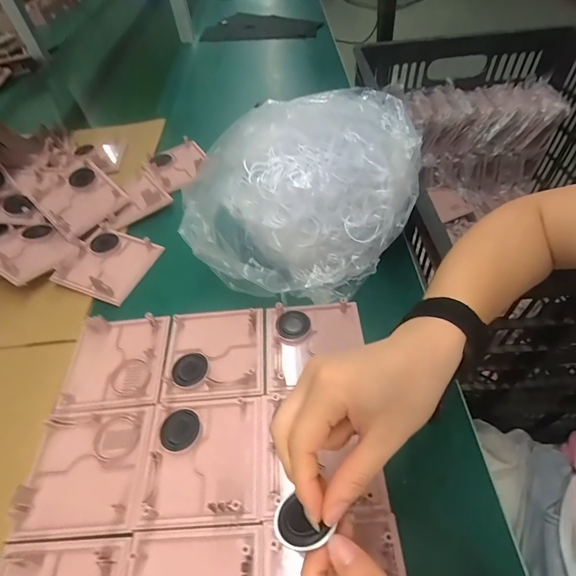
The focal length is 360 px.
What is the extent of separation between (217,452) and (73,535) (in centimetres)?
13.2

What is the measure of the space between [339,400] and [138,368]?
0.27 m

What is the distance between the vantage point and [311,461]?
20.1cm

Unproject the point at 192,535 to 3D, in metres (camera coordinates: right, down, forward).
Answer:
(-0.079, 0.204, 0.295)

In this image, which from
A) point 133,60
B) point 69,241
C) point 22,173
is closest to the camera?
point 69,241

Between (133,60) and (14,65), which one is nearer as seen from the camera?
(14,65)

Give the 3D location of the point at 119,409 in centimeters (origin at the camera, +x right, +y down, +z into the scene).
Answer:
(-17.2, 12.4, 36.5)

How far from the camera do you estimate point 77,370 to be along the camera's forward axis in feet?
1.29

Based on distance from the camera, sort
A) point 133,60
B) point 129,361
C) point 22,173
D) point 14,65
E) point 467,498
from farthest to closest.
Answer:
point 133,60 > point 14,65 > point 22,173 > point 129,361 > point 467,498

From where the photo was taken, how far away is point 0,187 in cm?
52.8

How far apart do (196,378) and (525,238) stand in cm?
33.1

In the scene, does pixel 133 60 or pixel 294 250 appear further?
pixel 133 60

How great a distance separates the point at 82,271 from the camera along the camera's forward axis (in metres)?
0.48

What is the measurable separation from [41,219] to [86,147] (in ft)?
0.74

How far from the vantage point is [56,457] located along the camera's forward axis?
1.115ft

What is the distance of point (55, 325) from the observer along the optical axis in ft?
1.48

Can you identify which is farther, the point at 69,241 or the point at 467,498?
the point at 69,241

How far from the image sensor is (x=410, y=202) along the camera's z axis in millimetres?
376

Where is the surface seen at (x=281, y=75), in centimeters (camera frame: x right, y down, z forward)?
(-2.0, -64.5, 108.7)

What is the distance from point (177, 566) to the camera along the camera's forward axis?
0.930 feet

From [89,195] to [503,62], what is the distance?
894 mm

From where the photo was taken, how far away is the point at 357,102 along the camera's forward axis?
0.41 metres

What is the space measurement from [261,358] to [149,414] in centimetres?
12.5
